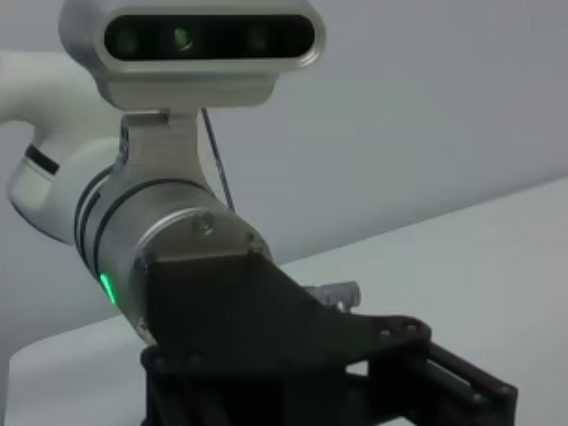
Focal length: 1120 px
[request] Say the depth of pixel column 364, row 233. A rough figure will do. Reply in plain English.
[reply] Close to 36 in.
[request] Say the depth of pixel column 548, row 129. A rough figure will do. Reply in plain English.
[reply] Close to 37 in.
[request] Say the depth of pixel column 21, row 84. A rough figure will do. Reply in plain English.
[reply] Close to 21 in.
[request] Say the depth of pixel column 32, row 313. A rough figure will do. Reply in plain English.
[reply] Close to 34 in.
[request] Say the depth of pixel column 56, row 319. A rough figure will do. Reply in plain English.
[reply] Close to 35 in.
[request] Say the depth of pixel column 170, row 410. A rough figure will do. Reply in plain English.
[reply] Close to 13 in.
